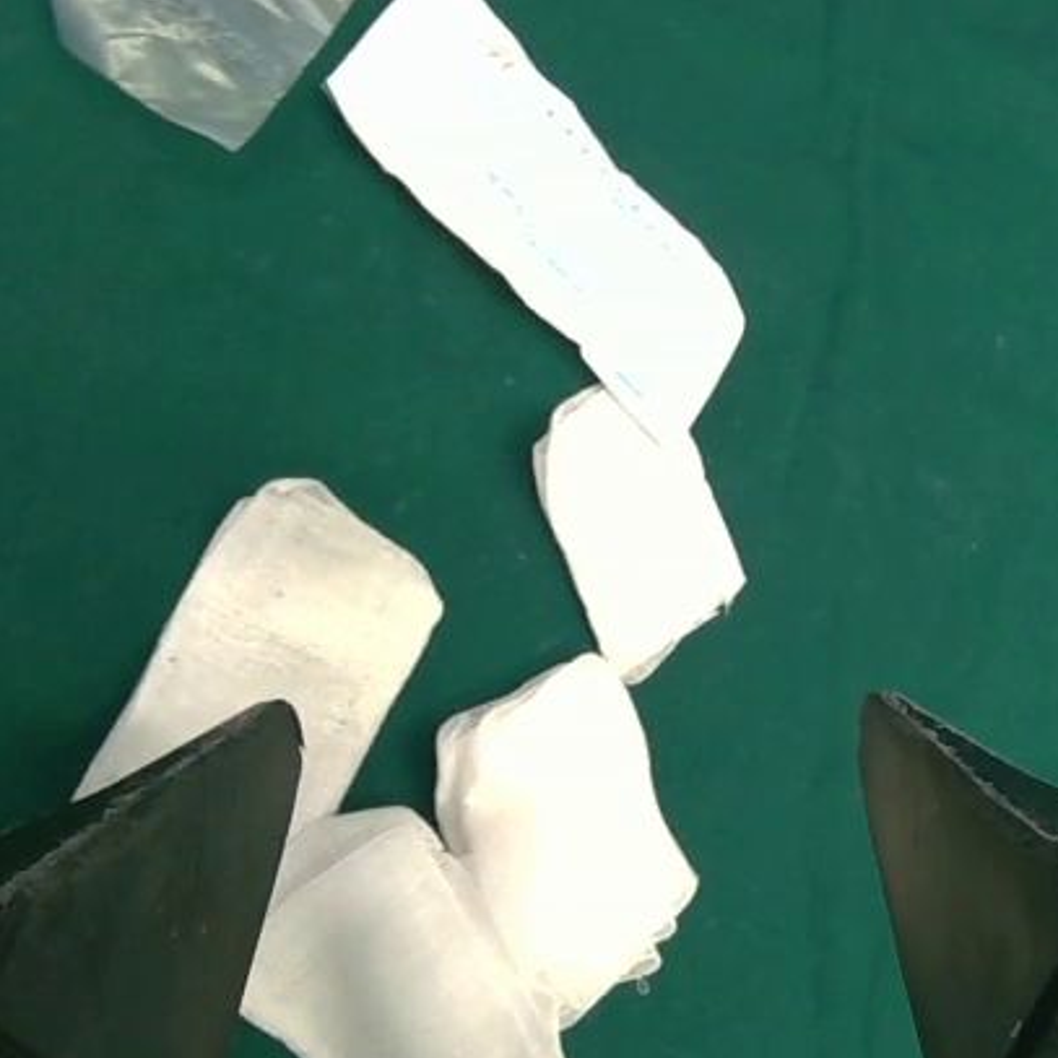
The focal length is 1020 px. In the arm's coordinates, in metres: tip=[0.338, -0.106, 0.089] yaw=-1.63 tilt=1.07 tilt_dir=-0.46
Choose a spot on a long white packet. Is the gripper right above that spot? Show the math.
Long white packet: at (541, 191)
Going straight down, the gripper lands at: (384, 693)
Error right in the image ≈ 0.035 m
Error up in the image ≈ 0.116 m
Image right, in the arm's axes = (cos(yaw), sin(yaw)) = (cos(-1.63), sin(-1.63)) = (-0.059, -0.998)
Image up, in the arm's axes = (-sin(yaw), cos(yaw)) = (0.998, -0.059)
Move = error right × image right + error up × image up = 0.035 × (-0.059, -0.998) + 0.116 × (0.998, -0.059) = (0.114, -0.042) m
Goal = tip + move = (0.338, -0.106) + (0.114, -0.042) = (0.452, -0.148) m
Distance to move = √(0.114² + (-0.042)²) = 0.121 m
Lined up (within 0.02 m)? 0.121 ≥ 0.02, so no
